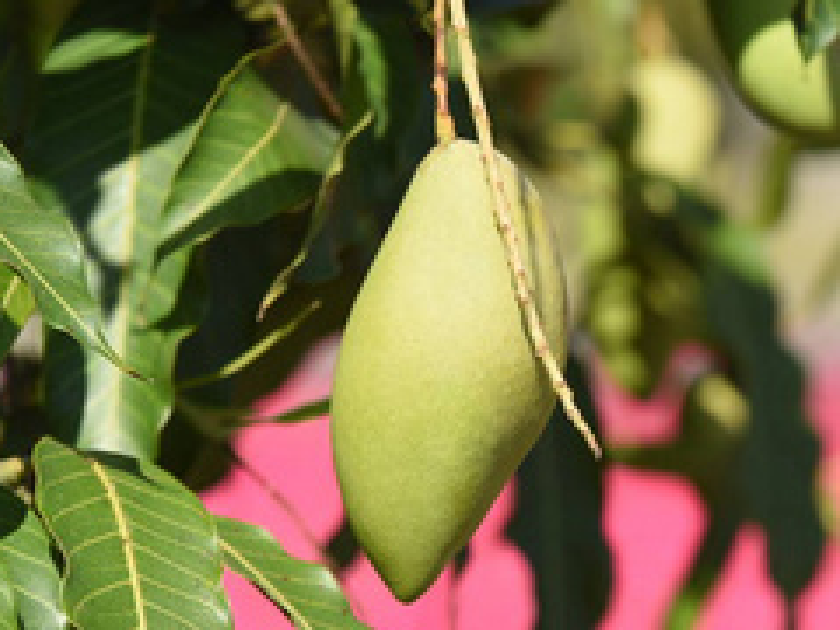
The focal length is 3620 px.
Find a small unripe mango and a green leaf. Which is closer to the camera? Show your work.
Small unripe mango: at (442, 369), depth ≈ 81.8 cm
Green leaf: at (124, 194), depth ≈ 94.5 cm
Comparison: 81.8 < 94.5
Answer: small unripe mango
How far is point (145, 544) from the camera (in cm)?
83.7
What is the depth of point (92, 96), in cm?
95.5
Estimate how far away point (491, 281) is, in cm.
81.8
